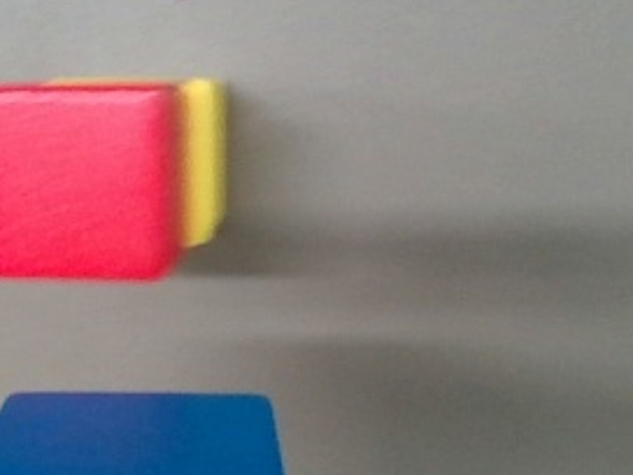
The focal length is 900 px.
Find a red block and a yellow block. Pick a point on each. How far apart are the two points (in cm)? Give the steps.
Red block: pixel (73, 159), depth ≈ 21.9 cm
Yellow block: pixel (201, 96), depth ≈ 26.5 cm
Offset across the image ≈ 3.8 cm
Depth offset = 26.5 - 21.9 = 4.6 cm
Distance = √(offset across the image² + depth offset²) = √(3.8² + 4.6²) = 6.0 cm
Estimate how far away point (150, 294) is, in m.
0.324
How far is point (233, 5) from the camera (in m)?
0.304
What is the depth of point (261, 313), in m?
0.321
